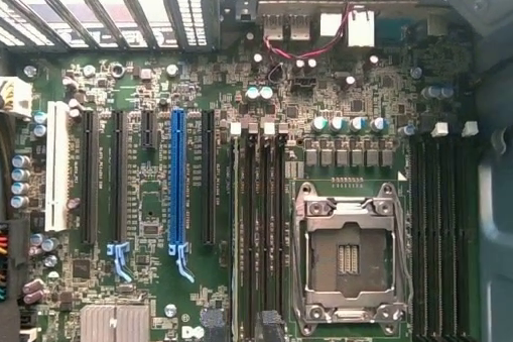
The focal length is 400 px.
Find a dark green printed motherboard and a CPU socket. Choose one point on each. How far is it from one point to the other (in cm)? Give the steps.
Dark green printed motherboard: at (198, 157), depth ≈ 27.6 cm
CPU socket: at (346, 250), depth ≈ 27.1 cm
Offset across the image ≈ 12.0 cm
Depth offset = 27.6 − 27.1 = 0.5 cm
Straight-line distance = √(offset across the image² + depth offset²) = √(12.0² + 0.5²) = 12.0 cm
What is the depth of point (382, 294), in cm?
26.7
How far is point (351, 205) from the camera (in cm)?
27.1
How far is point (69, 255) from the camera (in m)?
0.273
